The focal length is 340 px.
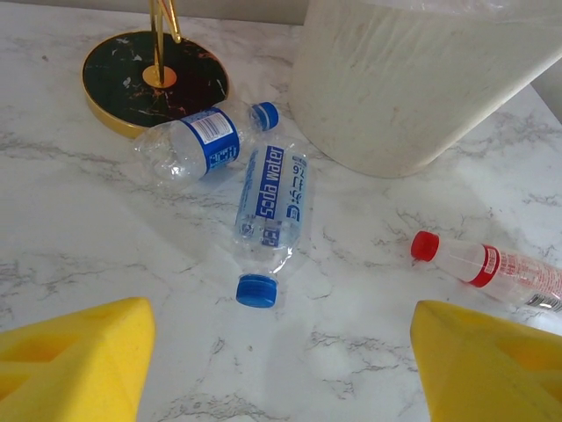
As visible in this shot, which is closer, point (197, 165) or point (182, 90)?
point (197, 165)

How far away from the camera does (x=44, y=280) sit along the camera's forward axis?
27.0 centimetres

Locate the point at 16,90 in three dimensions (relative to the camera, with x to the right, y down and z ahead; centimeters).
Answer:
(-26.7, -12.0, 34.4)

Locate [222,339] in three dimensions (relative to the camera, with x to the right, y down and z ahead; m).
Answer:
(-0.047, 0.108, 0.284)

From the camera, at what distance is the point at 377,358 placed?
310 millimetres

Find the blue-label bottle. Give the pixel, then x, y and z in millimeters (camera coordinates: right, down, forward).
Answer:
(190, 145), at (-79, -57, 304)

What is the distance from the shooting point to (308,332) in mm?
305

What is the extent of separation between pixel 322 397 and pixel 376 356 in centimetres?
6.3

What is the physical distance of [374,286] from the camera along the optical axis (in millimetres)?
344

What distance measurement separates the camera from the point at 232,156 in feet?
1.106

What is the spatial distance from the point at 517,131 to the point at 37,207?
2.147 ft

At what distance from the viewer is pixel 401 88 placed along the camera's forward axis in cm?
30.6

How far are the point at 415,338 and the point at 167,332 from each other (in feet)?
0.759

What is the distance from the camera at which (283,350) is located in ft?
0.959

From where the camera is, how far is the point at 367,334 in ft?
1.044

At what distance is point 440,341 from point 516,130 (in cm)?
60.0

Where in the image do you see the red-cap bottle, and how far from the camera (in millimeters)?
(492, 267), 340 millimeters

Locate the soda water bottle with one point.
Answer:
(272,207)

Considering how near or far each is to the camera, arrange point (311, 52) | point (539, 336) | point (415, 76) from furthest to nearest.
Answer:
1. point (311, 52)
2. point (415, 76)
3. point (539, 336)

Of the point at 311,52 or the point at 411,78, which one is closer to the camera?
the point at 411,78
